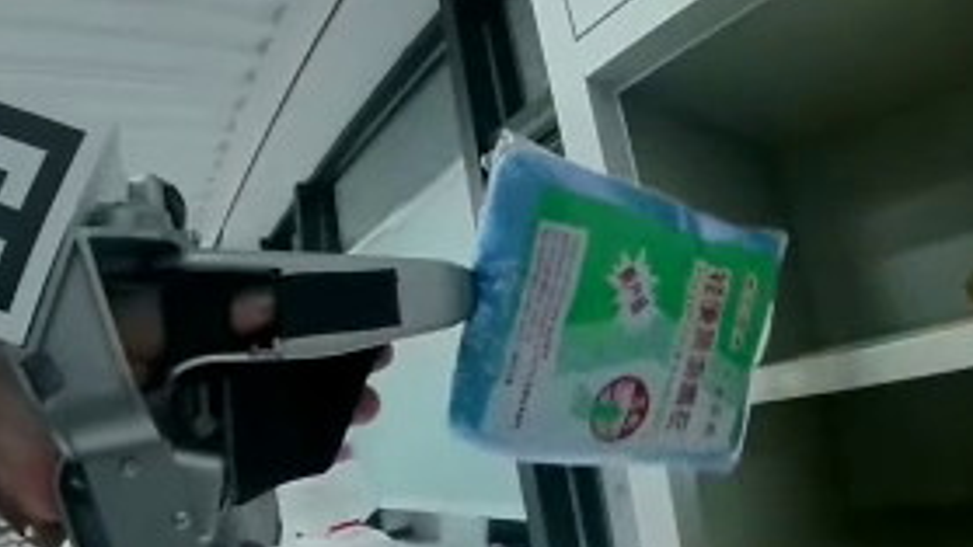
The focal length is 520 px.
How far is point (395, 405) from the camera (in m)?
2.25
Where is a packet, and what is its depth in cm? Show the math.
Pixel: (615, 301)
Endpoints: (576, 464), (645, 190)
Apparent size = √((645 − 576)² + (464 − 190)²) = 283 px
Actual size ≈ 11.4 cm
Distance = focal length × actual size ÷ apparent size = 520 × 11.4 ÷ 283 = 20.9 cm
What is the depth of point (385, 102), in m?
2.25
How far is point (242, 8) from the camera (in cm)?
190.2
